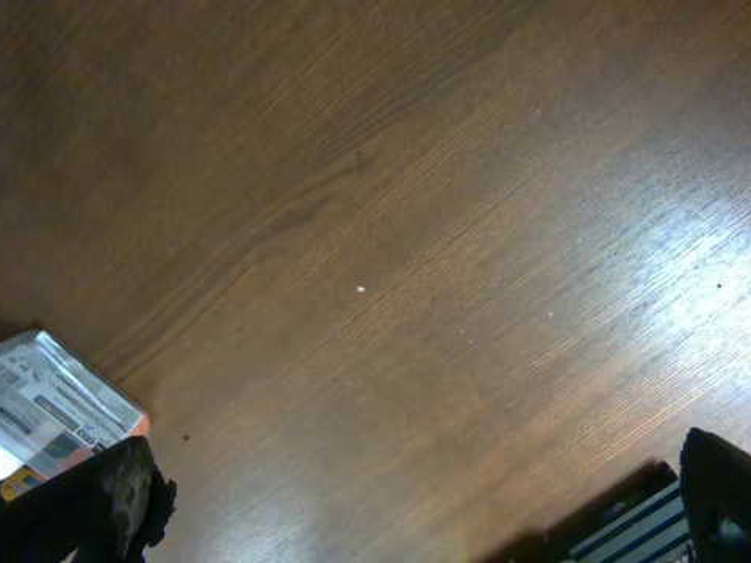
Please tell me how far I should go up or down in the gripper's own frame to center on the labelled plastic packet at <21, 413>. Down 12.4 cm.
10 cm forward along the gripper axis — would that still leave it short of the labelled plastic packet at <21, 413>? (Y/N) Y.
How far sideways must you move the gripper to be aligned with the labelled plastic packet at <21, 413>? Left 22.4 cm.
